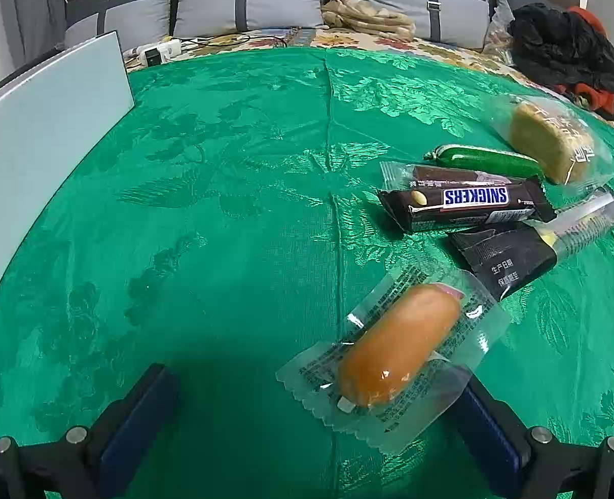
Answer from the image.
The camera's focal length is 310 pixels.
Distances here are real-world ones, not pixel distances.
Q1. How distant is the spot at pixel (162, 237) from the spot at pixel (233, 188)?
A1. 5.1 centimetres.

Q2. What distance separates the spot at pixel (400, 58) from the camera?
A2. 39.5 centimetres.

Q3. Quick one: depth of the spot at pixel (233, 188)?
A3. 18.1 centimetres.

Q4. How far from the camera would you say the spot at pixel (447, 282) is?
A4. 13.4 centimetres.

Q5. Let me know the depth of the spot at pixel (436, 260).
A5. 14.4 centimetres.

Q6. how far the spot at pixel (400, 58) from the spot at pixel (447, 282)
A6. 40.8 centimetres.

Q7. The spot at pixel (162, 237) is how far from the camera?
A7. 15.6 centimetres.

